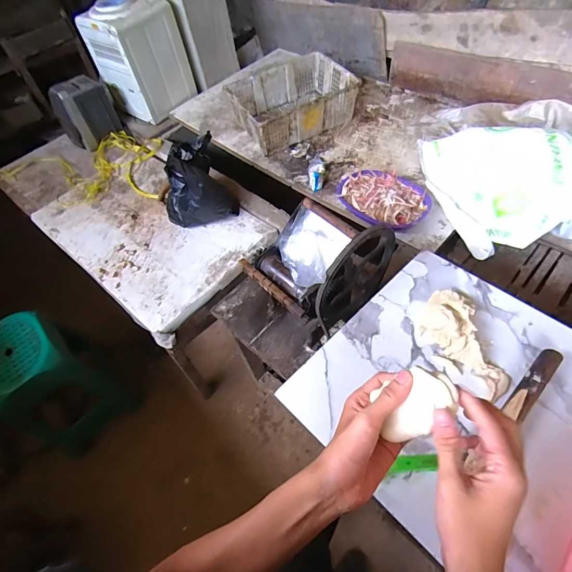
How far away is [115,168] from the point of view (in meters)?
1.65

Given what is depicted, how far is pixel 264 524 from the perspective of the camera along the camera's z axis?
13.84 inches

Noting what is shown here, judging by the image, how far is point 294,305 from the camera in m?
0.84

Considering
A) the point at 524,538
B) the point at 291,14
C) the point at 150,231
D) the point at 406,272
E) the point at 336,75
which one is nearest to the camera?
the point at 524,538

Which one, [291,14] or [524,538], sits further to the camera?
[291,14]

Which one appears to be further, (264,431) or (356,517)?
(264,431)

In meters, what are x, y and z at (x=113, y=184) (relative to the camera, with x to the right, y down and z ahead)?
(-0.750, -0.439, 1.612)

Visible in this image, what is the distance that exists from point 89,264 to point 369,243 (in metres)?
1.01

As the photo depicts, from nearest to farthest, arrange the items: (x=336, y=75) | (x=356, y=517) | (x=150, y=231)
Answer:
(x=356, y=517), (x=150, y=231), (x=336, y=75)

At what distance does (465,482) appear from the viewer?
1.004 ft

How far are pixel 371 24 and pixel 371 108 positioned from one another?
351 millimetres

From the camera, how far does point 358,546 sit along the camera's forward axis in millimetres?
1245

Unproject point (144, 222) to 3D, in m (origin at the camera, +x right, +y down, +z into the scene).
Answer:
(-0.552, -0.248, 1.446)

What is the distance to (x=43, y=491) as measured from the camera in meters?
1.44

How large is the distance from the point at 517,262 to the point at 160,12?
5.833ft

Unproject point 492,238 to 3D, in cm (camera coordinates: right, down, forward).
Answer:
(59.8, -13.6, 107.5)

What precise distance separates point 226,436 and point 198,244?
2.549 feet

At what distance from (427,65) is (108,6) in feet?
4.51

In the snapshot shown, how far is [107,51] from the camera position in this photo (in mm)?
1700

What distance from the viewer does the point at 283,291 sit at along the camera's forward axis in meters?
0.88

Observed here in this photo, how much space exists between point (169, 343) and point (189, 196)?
19.84 inches

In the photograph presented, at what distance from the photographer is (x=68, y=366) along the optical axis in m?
1.47

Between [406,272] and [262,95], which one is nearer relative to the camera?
[406,272]
